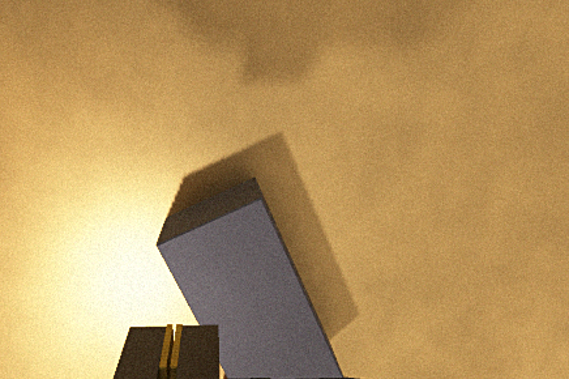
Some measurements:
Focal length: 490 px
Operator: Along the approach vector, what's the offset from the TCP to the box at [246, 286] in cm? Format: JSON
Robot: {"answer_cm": 8.7}
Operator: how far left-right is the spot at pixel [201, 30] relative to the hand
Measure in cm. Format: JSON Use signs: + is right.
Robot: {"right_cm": 0.7}
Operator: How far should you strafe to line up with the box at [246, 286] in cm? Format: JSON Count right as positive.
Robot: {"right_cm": 2.6}
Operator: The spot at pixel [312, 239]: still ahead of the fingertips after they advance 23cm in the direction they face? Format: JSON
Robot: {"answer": false}
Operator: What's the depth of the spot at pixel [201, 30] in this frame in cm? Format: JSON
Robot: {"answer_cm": 24.2}
